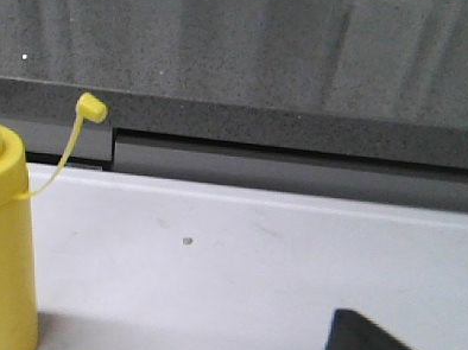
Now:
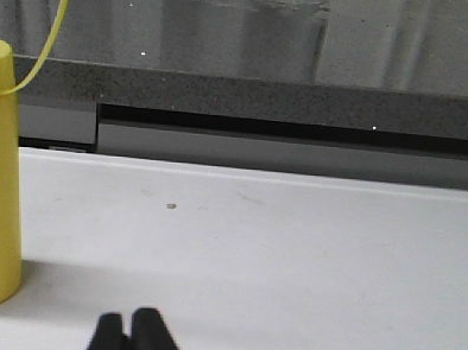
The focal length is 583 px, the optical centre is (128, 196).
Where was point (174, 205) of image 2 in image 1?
[190, 240]
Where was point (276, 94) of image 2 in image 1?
[298, 123]
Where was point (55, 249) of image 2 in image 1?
[71, 299]
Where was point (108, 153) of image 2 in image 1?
[125, 171]
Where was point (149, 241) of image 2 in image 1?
[164, 287]
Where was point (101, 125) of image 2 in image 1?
[118, 143]
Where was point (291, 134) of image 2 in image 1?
[313, 155]
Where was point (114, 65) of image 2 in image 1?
[131, 91]
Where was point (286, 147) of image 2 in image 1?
[307, 170]
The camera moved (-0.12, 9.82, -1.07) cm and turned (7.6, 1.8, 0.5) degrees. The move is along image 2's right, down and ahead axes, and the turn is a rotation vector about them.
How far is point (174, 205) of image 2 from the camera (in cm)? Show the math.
In image 1: (190, 240)
Lens distortion: small
Corrected for the turn = (190, 240) rotated by (-7.6, -1.8, -0.5) degrees = (173, 318)
Parallax in y = 318 - 205 = 113 px
Pixels from centre = 318 - 196 = 122 px
Depth = (focal length * move down - pixels from centre * move ahead) / parallax = (583 * 9.82 - 122 * (-1.07)) / 113 = (5725.06 - (-130.54)) / 113 = 5855.6 / 113 = 51.8 cm
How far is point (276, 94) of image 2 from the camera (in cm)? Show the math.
In image 1: (298, 123)
Lens distortion: small
Corrected for the turn = (298, 123) rotated by (-7.6, -1.8, -0.5) degrees = (277, 200)
Parallax in y = 200 - 94 = 106 px
Pixels from centre = 200 - 196 = 4 px
Depth = (focal length * move down - pixels from centre * move ahead) / parallax = (583 * 9.82 - 4 * (-1.07)) / 106 = (5725.06 - (-4.28)) / 106 = 5729.34 / 106 = 54.1 cm
